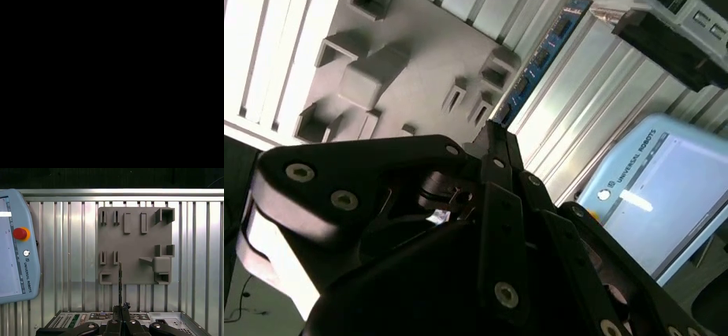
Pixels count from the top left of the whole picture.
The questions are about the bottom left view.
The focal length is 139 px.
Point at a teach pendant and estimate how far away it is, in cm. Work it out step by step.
Pixel: (17, 245)
Edges: (20, 193), (20, 300)
Span in the image = 300 - 193 = 107 px
Actual span ≈ 28.4 cm
Depth = focal length * actual span / span in the image = 139 * 28.4 / 107 = 36.9 cm
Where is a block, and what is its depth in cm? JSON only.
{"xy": [134, 227], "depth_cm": 38.5}
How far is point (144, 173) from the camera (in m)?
1.18
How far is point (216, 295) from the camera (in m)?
0.39
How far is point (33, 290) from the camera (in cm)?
35.9
